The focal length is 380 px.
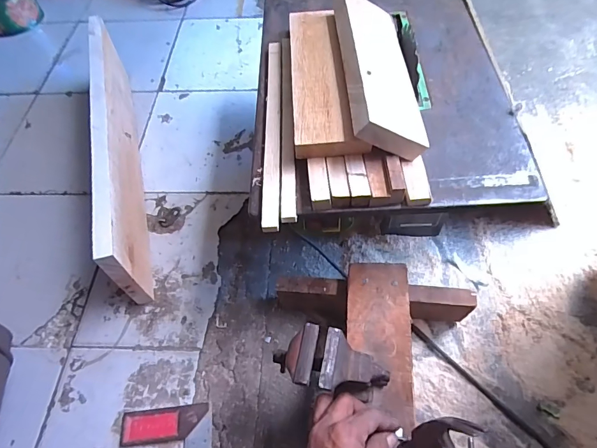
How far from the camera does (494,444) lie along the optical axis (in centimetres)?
50.5

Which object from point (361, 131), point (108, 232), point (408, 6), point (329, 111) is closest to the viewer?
point (361, 131)

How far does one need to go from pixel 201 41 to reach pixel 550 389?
1028 millimetres

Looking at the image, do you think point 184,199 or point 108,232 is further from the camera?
point 184,199

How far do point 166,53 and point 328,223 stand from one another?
2.446 ft

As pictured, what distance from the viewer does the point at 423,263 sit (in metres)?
0.65

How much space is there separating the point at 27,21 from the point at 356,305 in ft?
4.01

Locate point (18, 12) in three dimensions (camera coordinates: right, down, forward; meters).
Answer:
(-0.770, -0.582, 1.054)

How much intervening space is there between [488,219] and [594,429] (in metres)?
0.33

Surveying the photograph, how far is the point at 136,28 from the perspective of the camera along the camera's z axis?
1.04 metres

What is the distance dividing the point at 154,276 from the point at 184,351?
0.14m

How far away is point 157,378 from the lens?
56.6 cm

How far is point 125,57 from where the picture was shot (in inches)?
37.89

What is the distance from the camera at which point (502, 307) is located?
597 mm

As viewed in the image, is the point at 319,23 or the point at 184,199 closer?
the point at 319,23

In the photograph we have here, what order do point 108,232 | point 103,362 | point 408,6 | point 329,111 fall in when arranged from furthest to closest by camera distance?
point 408,6, point 103,362, point 108,232, point 329,111

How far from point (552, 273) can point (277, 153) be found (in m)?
0.49

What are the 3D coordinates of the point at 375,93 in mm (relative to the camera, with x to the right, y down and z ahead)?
(85, -143, 421)

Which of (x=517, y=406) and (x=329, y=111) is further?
(x=517, y=406)

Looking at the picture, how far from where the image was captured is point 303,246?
684mm

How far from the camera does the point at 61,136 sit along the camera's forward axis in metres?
0.92

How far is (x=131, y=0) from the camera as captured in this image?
1144 mm

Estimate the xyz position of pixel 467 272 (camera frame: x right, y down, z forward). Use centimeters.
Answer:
(27.8, 7.9, 63.1)
